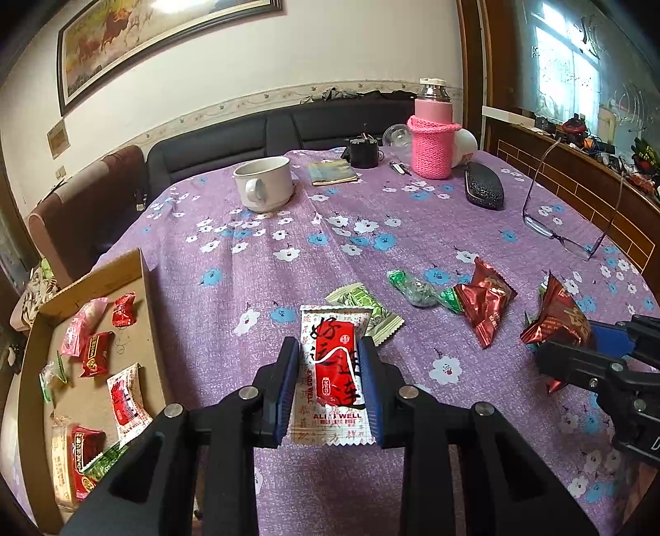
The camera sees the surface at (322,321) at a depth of 12.7 cm.
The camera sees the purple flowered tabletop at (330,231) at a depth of 27.7 cm.
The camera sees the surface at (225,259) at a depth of 26.8 cm.
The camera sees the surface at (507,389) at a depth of 13.3 cm.
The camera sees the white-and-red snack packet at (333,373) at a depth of 10.8 cm.
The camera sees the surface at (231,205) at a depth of 39.5 cm.
